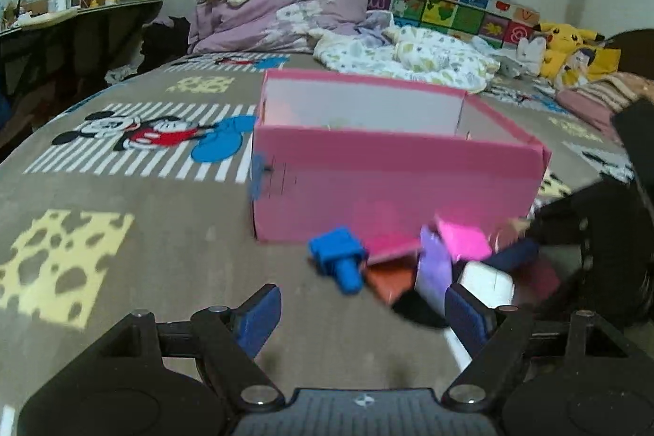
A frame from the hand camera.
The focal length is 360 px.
the blue toy bolt breadth (m)	0.038
the blue toy bolt camera range (m)	0.262
the bedspread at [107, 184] compared to the white charger cube, nearer	white charger cube
the pink box distance to camera (m)	0.292
